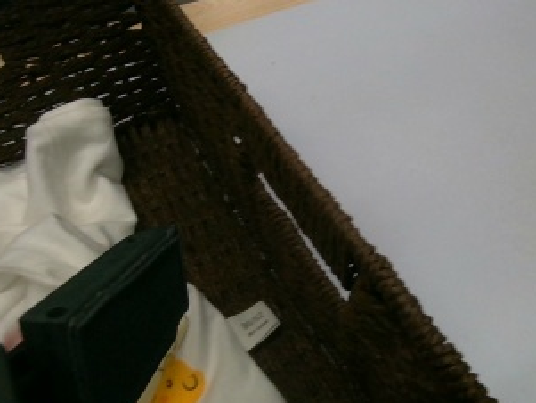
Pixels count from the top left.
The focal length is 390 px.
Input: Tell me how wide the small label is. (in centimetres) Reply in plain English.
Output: 2.2 centimetres wide.
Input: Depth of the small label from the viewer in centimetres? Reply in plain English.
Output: 21.2 centimetres from the camera.
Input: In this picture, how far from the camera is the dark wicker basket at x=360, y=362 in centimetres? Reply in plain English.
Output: Close to 17.0 centimetres.
